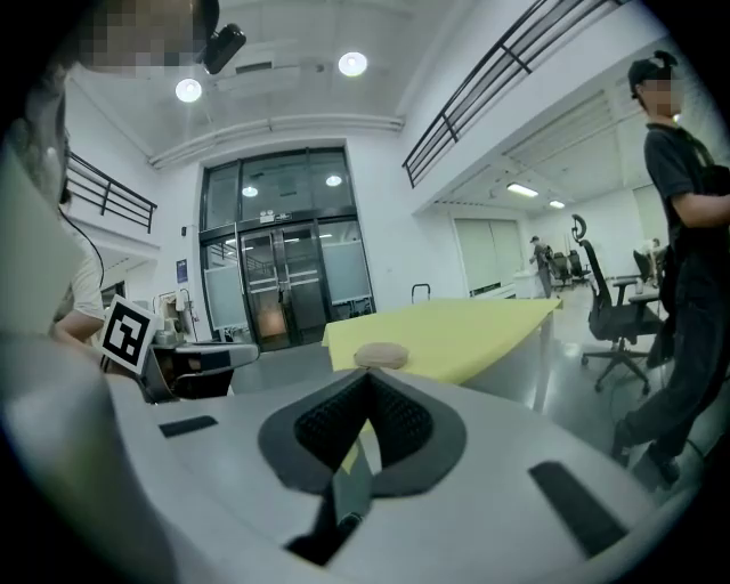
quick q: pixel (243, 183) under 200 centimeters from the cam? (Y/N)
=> N
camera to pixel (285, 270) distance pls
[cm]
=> 328.5 centimeters
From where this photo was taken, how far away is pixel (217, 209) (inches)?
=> 116.1 inches
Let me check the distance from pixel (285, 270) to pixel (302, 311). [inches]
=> 35.6 inches
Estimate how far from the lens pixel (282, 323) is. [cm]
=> 323.5 centimeters
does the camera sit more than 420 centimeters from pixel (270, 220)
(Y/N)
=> N
